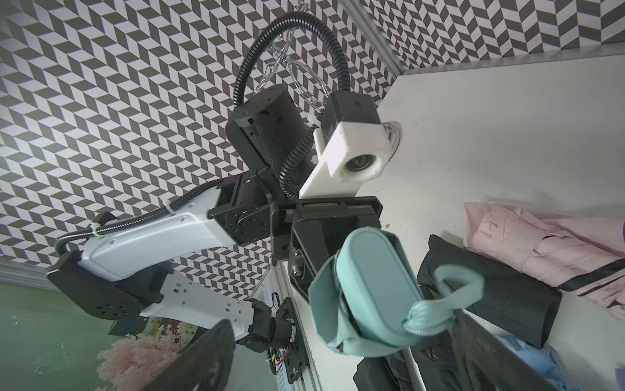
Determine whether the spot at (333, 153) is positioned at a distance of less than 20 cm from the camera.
yes
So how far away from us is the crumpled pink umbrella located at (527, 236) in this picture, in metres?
Looks like 0.266 m.
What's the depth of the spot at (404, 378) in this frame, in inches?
Roughly 12.6 in from the viewpoint.
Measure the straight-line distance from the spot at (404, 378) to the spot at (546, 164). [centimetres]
Somewhere around 35.6 cm.
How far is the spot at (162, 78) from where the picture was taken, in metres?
0.498 m or so.
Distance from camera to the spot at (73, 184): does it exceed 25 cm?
yes
